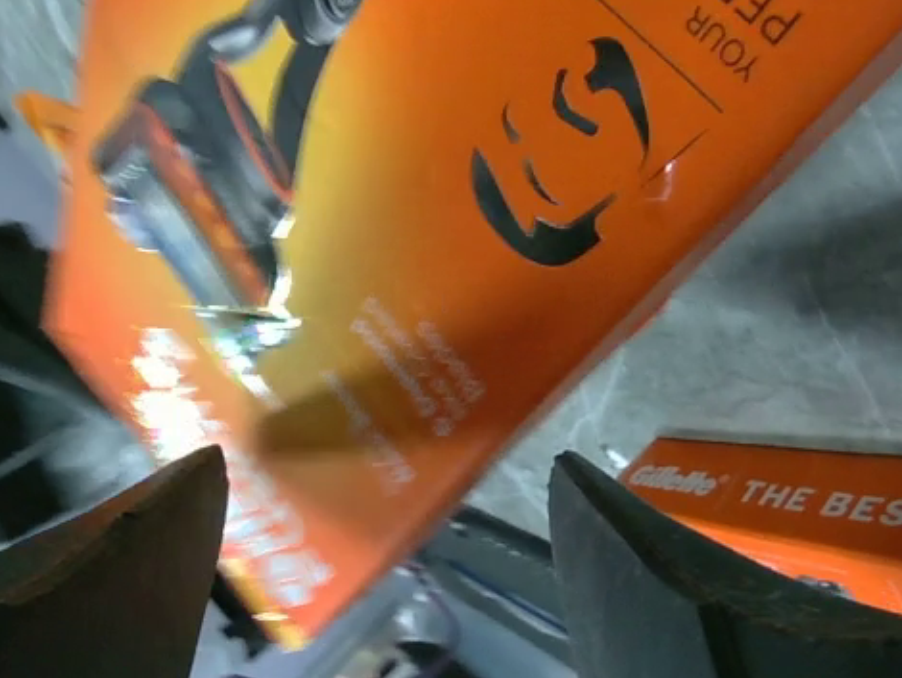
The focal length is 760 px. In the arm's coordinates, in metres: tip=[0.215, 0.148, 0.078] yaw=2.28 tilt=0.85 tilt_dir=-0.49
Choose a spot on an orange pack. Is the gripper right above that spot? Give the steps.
Orange pack: at (398, 162)
Going straight down, the gripper lands at: (383, 464)
Offset right in the image: about -0.014 m
Offset up in the image: about 0.063 m
Image right, in the arm's axes = (cos(yaw), sin(yaw)) = (cos(2.28), sin(2.28)) = (-0.651, 0.759)
Image up, in the arm's axes = (-sin(yaw), cos(yaw)) = (-0.759, -0.651)
Move = offset right * image right + offset up * image up = -0.014 * (-0.651, 0.759) + 0.063 * (-0.759, -0.651) = (-0.039, -0.052) m
Target = tip + move = (0.215, 0.148) + (-0.039, -0.052) = (0.176, 0.096) m
Distance to move = sqrt((-0.039)^2 + (-0.052)^2) = 0.065 m
Lined up (within 0.02 m)? 0.065 >= 0.02, so no
